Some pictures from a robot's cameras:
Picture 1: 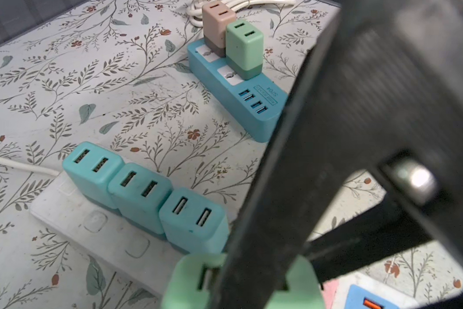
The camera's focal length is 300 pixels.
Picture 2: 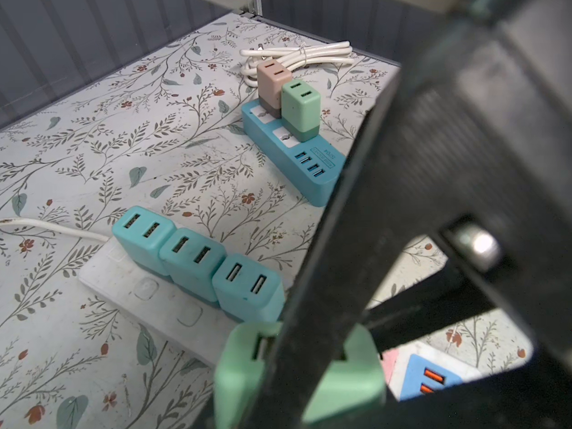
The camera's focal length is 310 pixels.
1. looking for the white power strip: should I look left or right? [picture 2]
Left
